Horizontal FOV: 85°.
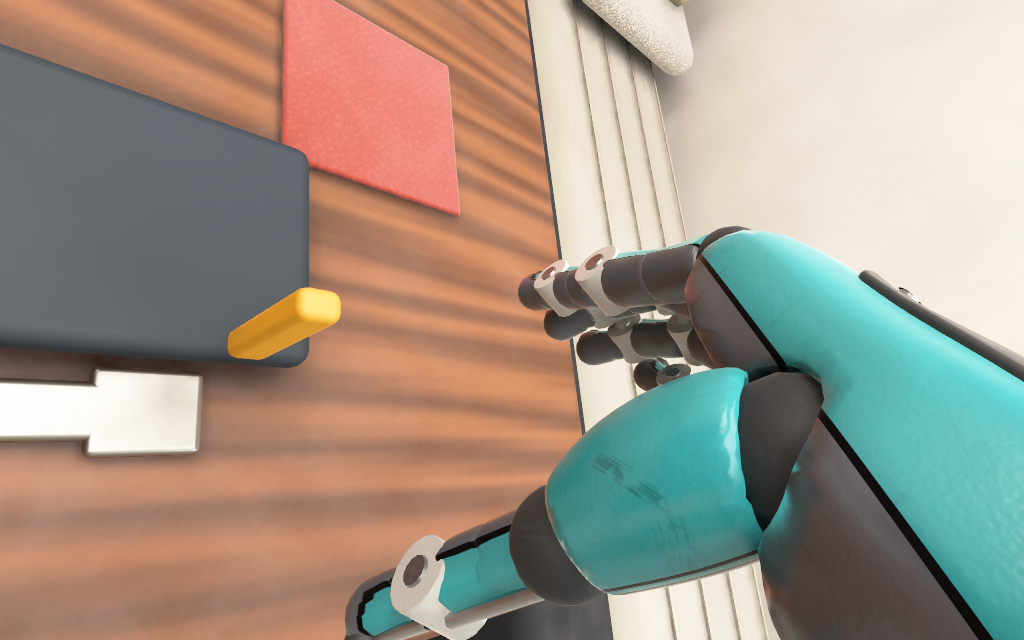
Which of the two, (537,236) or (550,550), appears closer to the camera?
(550,550)

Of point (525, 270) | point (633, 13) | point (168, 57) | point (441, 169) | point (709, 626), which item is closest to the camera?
point (168, 57)

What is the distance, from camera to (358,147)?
0.886 ft

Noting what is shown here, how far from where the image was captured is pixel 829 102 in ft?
4.512

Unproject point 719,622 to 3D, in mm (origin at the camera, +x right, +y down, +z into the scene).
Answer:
(407, 593, 1099)

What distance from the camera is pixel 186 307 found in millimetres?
178

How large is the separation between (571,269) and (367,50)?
230 millimetres

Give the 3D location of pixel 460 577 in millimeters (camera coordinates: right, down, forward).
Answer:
(-7, 35, 76)

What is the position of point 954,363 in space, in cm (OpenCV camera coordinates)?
(3.8, 0.4, 4.8)

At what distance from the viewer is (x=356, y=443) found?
0.232 meters

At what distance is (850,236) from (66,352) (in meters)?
1.475

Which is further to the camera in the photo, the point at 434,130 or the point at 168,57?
the point at 434,130

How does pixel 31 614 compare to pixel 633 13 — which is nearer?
pixel 31 614

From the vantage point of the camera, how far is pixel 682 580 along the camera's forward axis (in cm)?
6.0

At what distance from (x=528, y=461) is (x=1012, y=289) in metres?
1.255

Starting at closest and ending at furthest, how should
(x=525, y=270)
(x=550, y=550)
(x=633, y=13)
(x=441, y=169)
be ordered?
(x=550, y=550)
(x=441, y=169)
(x=525, y=270)
(x=633, y=13)

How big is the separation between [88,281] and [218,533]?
0.295 feet

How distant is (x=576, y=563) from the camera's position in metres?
0.063

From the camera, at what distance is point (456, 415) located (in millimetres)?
274

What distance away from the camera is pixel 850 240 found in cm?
130.3

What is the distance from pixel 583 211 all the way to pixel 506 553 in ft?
3.671

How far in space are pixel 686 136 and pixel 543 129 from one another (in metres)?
0.765

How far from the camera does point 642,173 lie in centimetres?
139.8
